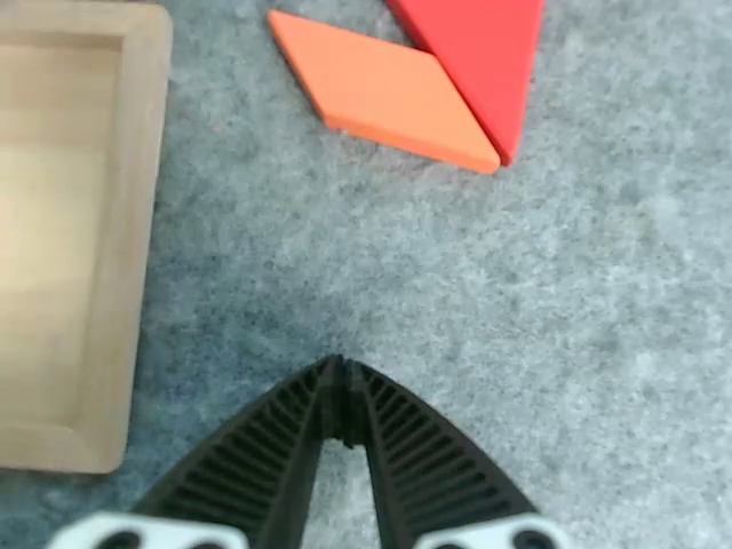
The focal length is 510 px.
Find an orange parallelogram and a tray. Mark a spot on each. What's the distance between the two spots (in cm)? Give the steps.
Orange parallelogram: pixel (387, 92), depth ~ 13.7 cm
Tray: pixel (82, 63), depth ~ 14.0 cm
Gap in the image plane ~ 8.3 cm
Depth gap = 14.0 - 13.7 = 0.3 cm
Distance = sqrt(gap in the image plane**2 + depth gap**2) = sqrt(8.3**2 + 0.3**2) = 8.3 cm
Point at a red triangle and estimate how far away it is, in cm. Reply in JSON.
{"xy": [482, 40], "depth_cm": 14.1}
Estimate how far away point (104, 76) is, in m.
0.142
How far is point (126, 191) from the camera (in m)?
0.132
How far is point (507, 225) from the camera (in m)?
0.142
